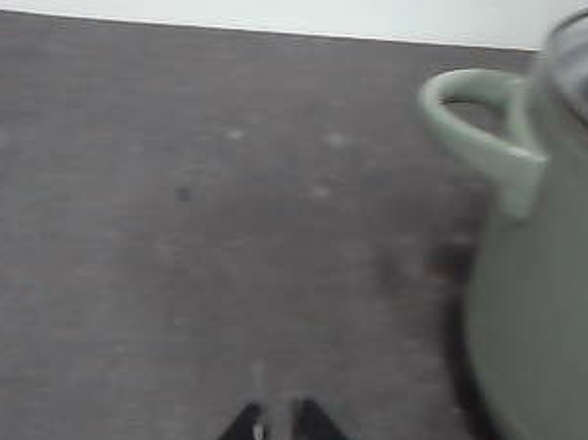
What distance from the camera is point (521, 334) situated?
0.293 meters

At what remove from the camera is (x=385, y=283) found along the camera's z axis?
43.3cm

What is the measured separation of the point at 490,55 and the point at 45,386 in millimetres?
522

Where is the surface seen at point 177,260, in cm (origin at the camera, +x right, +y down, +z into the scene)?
(-5.7, 2.0, 43.3)

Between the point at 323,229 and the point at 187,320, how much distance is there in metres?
0.108

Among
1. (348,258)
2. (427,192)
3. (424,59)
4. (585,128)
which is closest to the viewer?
(585,128)

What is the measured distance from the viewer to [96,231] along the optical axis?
449 mm

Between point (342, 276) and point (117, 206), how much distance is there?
13.0cm

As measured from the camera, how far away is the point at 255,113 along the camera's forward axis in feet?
1.960

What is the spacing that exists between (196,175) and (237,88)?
141 millimetres

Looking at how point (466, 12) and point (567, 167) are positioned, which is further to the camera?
point (466, 12)

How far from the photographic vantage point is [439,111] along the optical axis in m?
0.300

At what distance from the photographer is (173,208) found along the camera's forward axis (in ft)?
1.565

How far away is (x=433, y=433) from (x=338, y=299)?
92mm

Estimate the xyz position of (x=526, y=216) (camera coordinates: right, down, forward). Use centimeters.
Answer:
(7.6, -0.1, 28.8)

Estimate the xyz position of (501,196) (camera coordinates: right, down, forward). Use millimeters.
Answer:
(69, -8, 291)

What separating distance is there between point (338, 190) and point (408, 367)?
157 millimetres

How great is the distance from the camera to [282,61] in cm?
69.1

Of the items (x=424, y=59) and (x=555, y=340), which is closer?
(x=555, y=340)

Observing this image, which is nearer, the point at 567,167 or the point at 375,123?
the point at 567,167

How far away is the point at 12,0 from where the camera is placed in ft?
2.343

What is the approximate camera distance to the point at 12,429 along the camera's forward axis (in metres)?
0.326

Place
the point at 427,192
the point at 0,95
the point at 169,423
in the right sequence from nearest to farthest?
the point at 169,423
the point at 427,192
the point at 0,95
